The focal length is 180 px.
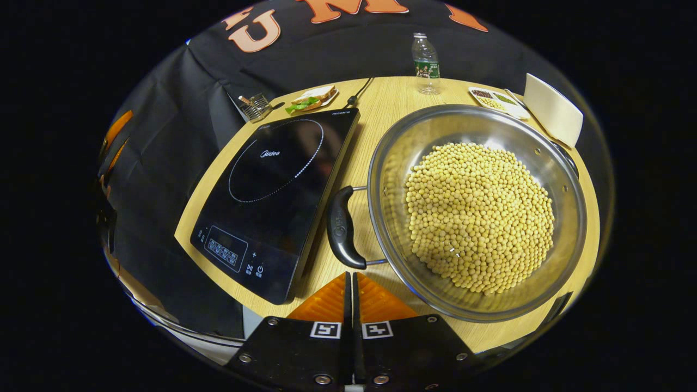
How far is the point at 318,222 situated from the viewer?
7.20 inches

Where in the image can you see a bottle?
(425, 57)

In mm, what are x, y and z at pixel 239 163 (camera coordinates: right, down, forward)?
(-201, -75, 267)

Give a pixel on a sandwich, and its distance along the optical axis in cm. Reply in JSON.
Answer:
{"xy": [310, 98], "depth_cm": 35.7}

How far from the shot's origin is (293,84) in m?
0.57

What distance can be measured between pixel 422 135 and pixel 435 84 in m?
0.27

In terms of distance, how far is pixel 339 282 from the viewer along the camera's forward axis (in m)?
0.12

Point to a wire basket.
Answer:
(255, 106)

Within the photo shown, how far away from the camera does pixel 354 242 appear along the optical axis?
0.650 feet

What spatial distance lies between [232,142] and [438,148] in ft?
1.97

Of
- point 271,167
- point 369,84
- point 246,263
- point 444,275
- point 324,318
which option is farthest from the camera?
point 369,84

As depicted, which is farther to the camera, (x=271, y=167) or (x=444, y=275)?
(x=271, y=167)

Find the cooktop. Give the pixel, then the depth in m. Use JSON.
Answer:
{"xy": [272, 190], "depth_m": 0.208}

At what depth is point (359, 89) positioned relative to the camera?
42.7 centimetres

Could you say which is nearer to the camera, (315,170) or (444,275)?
(444,275)

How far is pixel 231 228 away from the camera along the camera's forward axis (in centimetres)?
19.8

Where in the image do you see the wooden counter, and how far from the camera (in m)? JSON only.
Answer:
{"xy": [381, 109], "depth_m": 0.334}

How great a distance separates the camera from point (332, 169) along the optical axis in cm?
20.2

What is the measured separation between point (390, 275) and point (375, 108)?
0.37 meters

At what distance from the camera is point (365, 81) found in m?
0.47

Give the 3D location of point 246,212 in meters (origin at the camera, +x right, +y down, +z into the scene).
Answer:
(-0.137, 0.018, 0.203)

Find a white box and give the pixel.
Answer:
(552, 109)

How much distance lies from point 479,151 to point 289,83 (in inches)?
30.20
